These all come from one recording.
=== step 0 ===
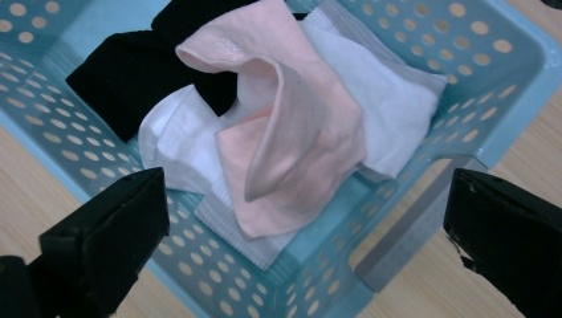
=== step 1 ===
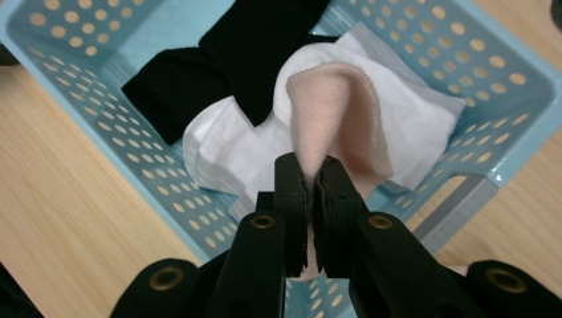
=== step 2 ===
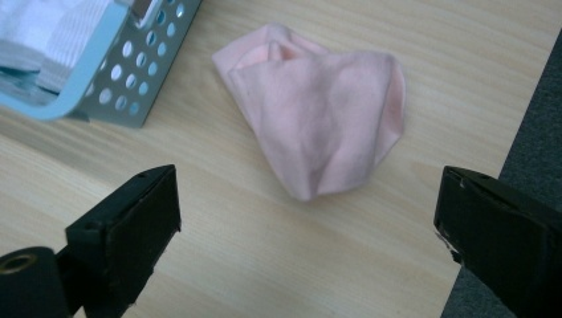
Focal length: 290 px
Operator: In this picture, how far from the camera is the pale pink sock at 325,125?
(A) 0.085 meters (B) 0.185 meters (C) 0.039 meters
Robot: B
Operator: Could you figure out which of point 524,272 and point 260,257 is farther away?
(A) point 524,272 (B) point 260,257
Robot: B
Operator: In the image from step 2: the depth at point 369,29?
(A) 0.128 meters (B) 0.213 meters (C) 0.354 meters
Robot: B
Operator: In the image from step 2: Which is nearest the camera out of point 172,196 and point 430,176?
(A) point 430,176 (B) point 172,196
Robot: B
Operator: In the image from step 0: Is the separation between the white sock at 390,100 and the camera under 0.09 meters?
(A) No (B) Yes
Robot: A
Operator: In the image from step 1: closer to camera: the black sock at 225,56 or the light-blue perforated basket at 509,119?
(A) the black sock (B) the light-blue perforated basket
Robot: B
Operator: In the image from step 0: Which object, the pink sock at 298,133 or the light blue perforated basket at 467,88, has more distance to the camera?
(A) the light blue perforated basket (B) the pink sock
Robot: A
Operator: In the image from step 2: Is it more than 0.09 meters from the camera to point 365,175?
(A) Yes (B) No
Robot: A
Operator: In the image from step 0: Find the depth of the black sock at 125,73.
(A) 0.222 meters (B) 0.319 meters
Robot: A
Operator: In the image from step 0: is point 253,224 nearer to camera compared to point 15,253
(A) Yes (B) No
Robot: A
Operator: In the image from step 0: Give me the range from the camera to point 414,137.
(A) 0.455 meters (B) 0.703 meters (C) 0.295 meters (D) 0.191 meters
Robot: D
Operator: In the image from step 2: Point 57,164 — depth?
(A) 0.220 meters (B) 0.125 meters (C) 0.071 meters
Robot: A
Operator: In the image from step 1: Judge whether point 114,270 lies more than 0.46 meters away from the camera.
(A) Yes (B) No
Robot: B
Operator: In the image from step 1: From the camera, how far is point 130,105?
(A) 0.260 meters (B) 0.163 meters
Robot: A
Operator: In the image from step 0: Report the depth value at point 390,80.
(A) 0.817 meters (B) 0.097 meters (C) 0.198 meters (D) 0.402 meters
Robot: C
